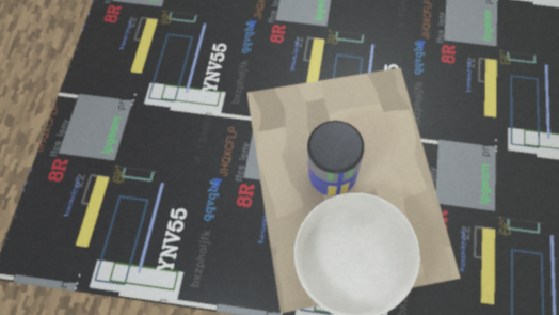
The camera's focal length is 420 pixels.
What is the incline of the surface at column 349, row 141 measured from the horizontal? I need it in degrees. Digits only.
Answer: 0
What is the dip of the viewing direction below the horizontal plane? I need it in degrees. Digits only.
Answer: 68
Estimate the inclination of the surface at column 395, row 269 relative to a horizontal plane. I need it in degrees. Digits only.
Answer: 0
